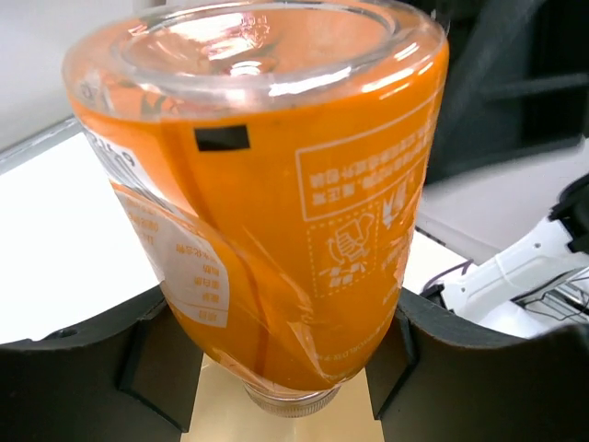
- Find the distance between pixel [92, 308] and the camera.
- 50.2 centimeters
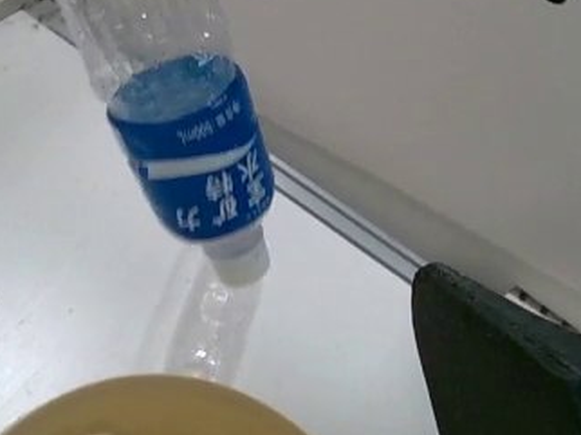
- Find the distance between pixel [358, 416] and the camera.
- 70.4 centimeters
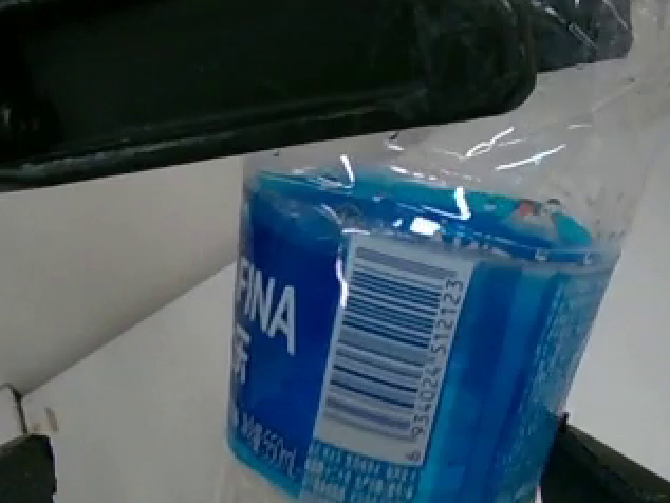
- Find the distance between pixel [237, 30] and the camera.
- 11.1 centimeters
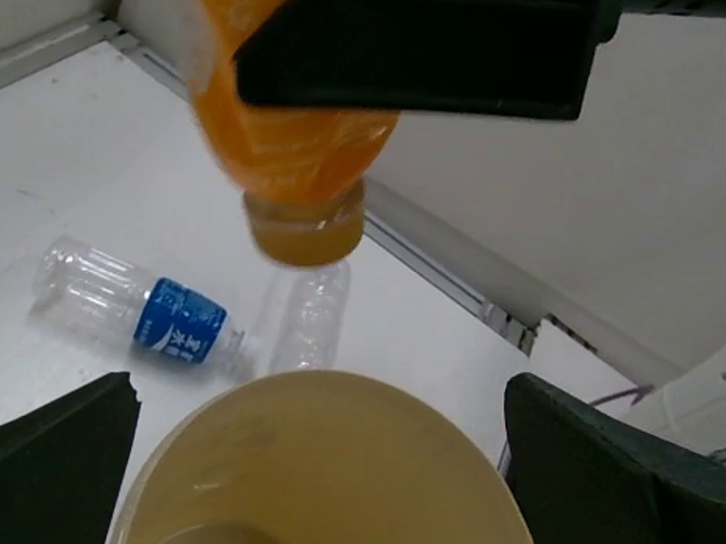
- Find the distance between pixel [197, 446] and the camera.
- 35.9 centimeters
